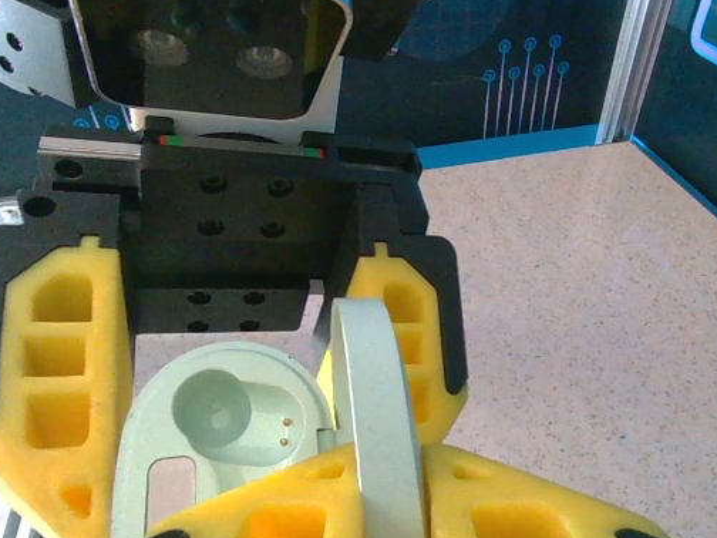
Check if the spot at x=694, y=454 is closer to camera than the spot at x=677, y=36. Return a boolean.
true
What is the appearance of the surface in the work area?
The surface is a pale pinkish-beige colour with small dark speckles.
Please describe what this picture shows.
The picture shows black robotic grippers with yellow fingers around a pale green, hinged case that stands open above a speckled surface.
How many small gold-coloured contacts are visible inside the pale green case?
Two small gold-coloured contacts are visible inside the case.
